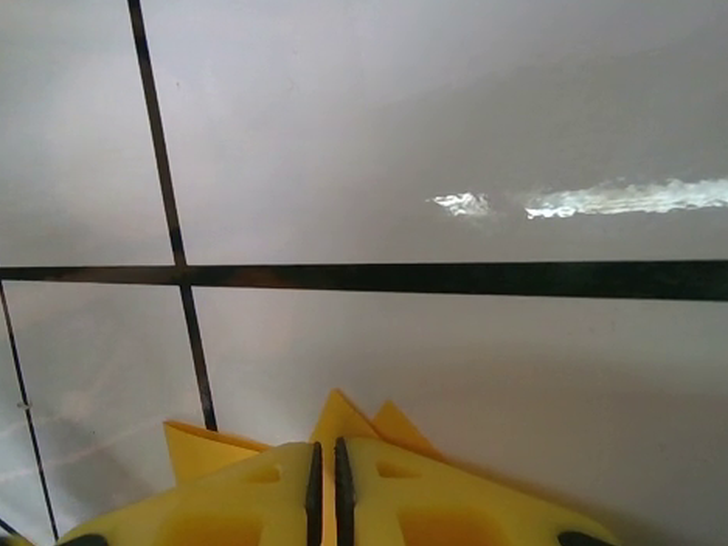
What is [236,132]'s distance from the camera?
0.317 ft

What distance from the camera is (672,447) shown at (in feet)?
0.216

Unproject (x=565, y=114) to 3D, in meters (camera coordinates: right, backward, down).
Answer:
(0.021, -0.064, -0.017)

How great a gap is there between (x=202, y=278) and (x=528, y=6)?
0.073 m

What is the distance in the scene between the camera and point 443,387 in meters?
0.082

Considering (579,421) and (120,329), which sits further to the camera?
(120,329)

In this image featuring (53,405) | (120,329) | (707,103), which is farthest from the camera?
(53,405)

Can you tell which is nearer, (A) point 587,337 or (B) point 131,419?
(A) point 587,337

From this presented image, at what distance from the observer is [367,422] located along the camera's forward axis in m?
0.093

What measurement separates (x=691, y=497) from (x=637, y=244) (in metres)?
0.027

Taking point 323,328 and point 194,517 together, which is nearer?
point 194,517

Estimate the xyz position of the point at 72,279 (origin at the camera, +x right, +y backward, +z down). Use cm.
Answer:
(-7.2, -14.6, 0.2)

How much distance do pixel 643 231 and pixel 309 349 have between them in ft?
0.173

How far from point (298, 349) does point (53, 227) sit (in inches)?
3.33

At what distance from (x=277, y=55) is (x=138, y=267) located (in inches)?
2.33

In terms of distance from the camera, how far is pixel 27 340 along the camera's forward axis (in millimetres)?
174

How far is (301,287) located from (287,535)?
0.040 m

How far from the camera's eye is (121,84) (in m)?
0.114

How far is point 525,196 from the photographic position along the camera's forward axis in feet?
0.227

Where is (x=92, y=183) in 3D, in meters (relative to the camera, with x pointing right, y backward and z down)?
(-0.060, -0.130, -0.020)

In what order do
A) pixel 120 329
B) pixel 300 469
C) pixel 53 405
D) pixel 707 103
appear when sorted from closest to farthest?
pixel 707 103, pixel 300 469, pixel 120 329, pixel 53 405

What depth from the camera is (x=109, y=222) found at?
0.128 metres

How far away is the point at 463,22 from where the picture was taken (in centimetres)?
6.9
